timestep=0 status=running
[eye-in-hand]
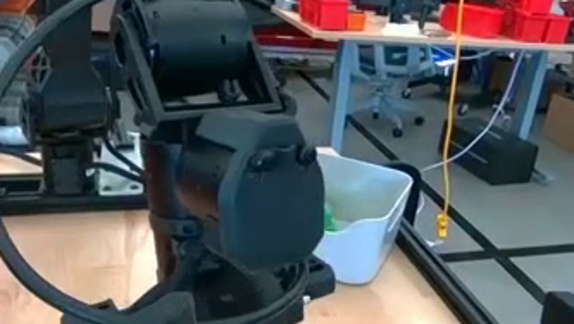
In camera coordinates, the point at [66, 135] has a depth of sixty-two centimetres.
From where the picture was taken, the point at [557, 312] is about ten centimetres away.
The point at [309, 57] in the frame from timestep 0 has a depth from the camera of four hundred thirty-eight centimetres.
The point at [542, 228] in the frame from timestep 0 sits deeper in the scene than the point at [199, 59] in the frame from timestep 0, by two hundred twenty-two centimetres.
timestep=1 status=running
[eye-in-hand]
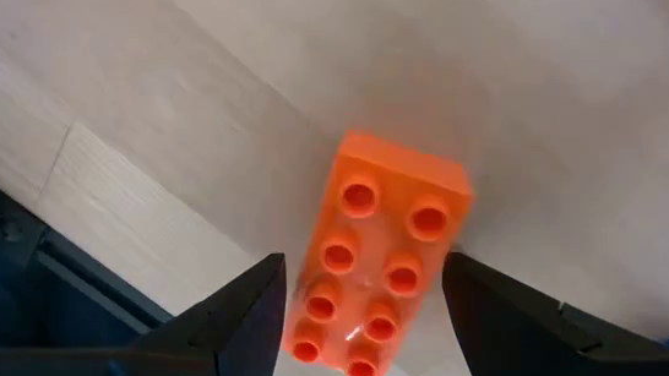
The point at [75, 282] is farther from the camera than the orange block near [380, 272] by five centimetres.
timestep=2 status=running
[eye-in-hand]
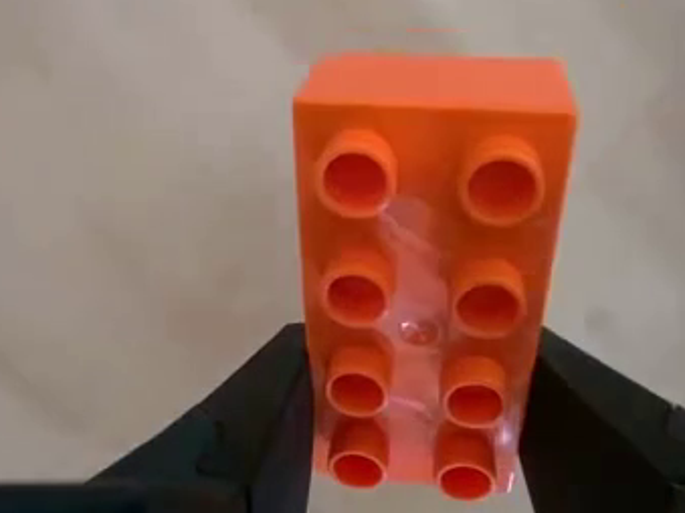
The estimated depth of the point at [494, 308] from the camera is eight centimetres.
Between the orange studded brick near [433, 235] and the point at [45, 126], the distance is seventeen centimetres.
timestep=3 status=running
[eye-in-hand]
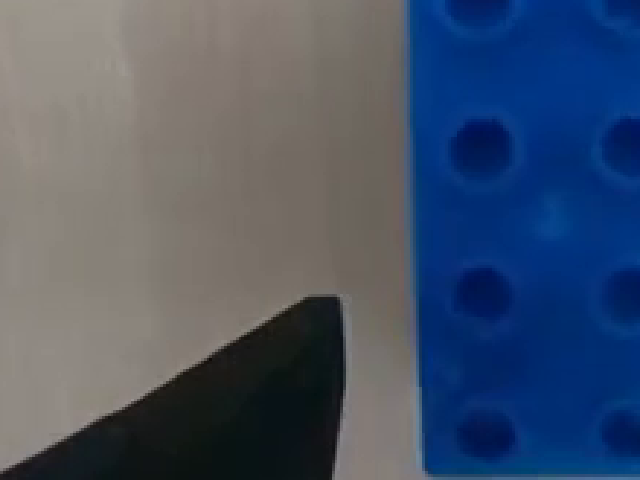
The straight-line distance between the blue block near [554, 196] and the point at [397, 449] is five centimetres.
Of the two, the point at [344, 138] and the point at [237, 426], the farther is the point at [344, 138].
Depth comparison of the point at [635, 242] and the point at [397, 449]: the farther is the point at [397, 449].
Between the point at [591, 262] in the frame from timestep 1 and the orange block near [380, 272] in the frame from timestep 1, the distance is six centimetres.
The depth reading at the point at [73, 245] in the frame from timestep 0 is fifty-eight centimetres.
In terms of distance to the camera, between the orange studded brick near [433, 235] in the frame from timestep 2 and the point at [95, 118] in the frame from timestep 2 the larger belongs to the point at [95, 118] in the frame from timestep 2.
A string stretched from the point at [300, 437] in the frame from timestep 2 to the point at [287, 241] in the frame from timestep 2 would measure fourteen centimetres.
